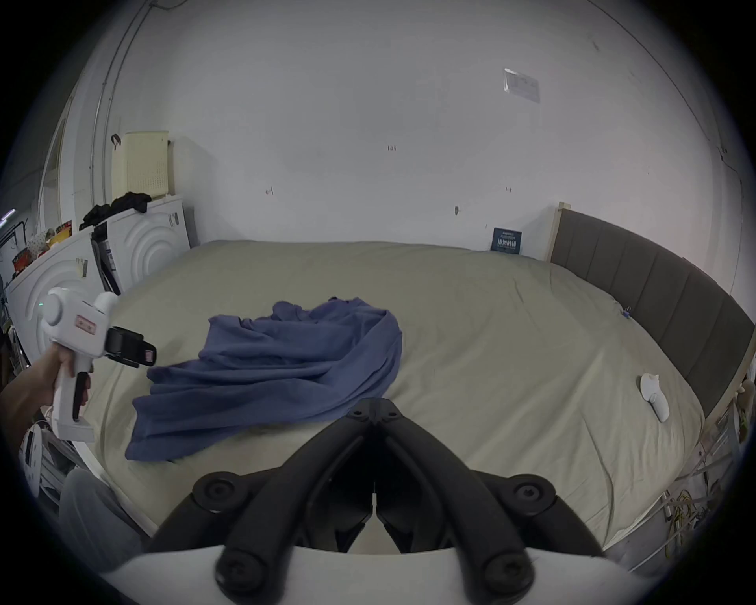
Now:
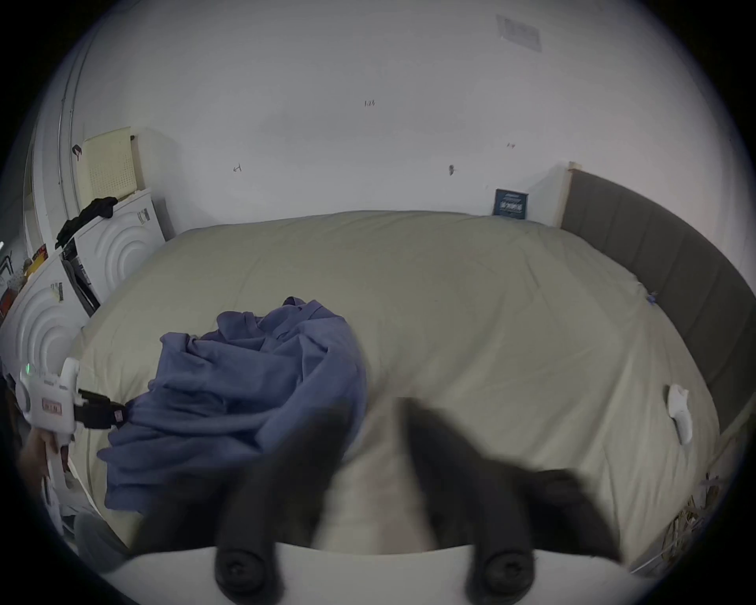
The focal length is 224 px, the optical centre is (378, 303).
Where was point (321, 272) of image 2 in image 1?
[351, 284]
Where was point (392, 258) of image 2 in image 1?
[408, 279]
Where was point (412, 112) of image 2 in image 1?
[426, 159]
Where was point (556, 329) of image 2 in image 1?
[535, 331]
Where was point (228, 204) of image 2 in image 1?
[256, 221]
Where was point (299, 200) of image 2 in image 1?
[322, 226]
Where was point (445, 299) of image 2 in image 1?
[449, 308]
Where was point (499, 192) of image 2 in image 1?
[496, 230]
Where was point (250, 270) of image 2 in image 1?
[289, 278]
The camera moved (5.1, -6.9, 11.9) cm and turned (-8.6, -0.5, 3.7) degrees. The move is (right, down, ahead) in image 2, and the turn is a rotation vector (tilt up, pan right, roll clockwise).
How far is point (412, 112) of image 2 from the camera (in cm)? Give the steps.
Match in image 1: (426, 159)
Lens distortion: too large to triangulate
Depth ~ 66.9 cm
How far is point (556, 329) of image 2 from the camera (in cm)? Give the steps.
Match in image 1: (535, 331)
Lens distortion: too large to triangulate
Depth ~ 31.5 cm
